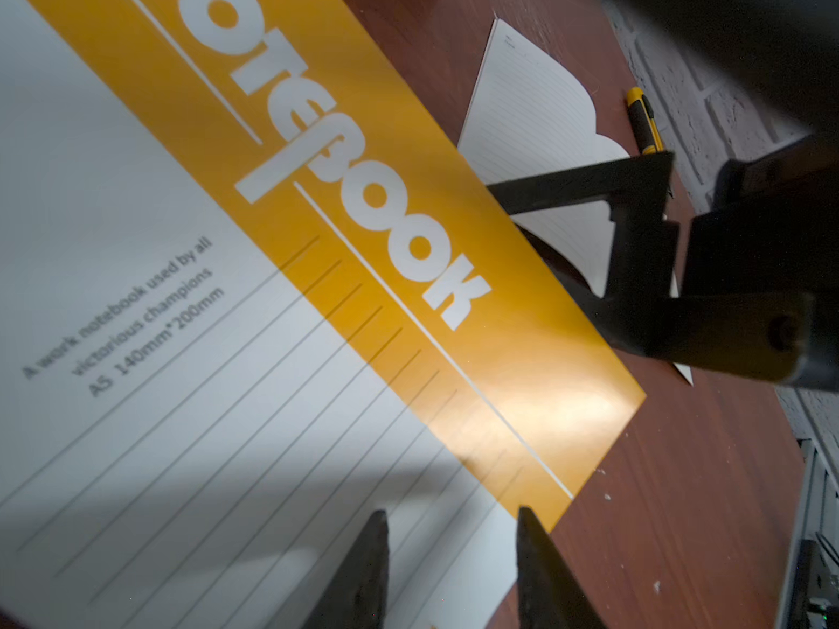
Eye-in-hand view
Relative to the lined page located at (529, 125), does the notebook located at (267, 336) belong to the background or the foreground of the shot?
The foreground.

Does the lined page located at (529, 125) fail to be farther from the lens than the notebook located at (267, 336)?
No.

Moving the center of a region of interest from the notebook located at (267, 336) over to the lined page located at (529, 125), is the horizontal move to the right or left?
Right.

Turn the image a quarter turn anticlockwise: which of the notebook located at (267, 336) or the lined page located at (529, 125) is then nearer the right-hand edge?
The notebook.

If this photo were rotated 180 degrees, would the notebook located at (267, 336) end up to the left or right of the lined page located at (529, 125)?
Right.

